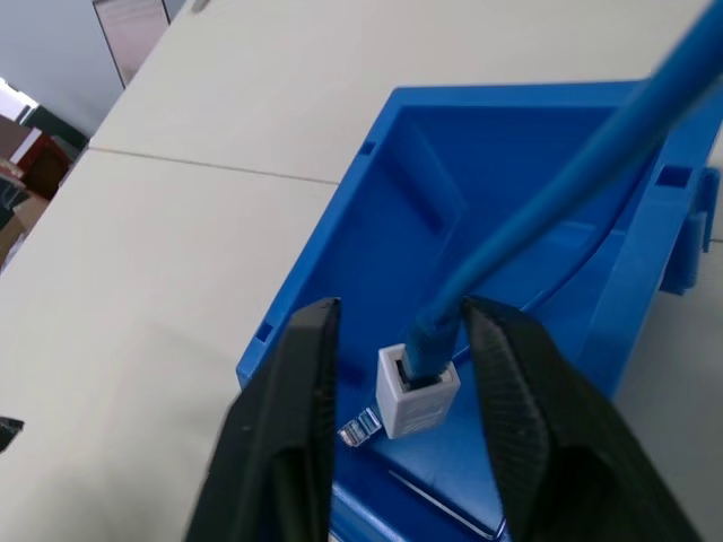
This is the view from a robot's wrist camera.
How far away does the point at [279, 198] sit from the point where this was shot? 13 inches
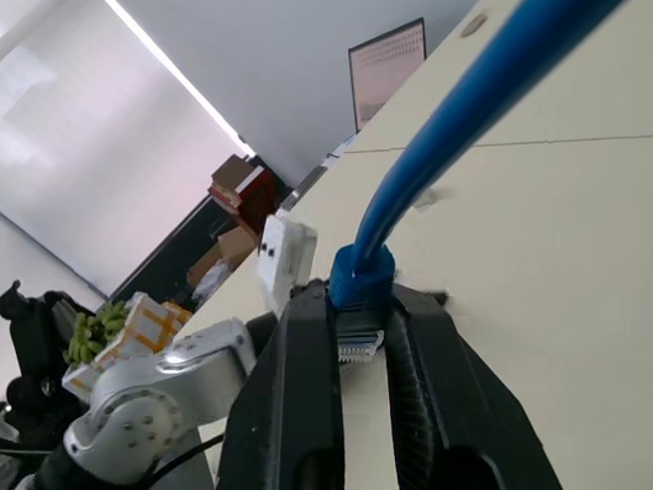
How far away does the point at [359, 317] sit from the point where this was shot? 4 inches
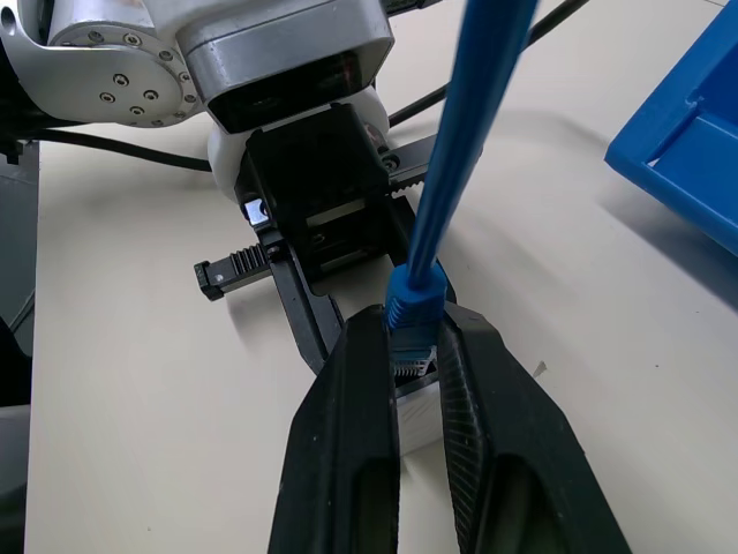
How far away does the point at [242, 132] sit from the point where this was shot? 5 inches
